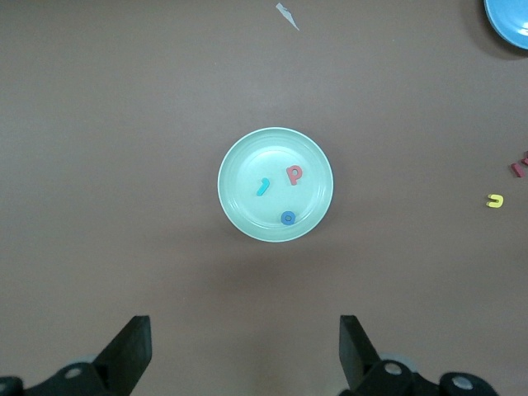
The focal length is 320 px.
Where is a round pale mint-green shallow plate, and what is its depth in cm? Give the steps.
Position in the image: (262, 156)
Endpoints: (275, 127), (275, 242)
Size in the image = 242 - 127 = 115 px
Real size ~ 19.7 cm
Distance from the camera = focal length * real size / size in the image = 320 * 19.7 / 115 = 54.8 cm
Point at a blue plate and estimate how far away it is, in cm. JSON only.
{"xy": [506, 14], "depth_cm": 52.4}
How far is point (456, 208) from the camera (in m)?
0.579
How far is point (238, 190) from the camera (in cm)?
56.6
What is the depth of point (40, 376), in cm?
63.0
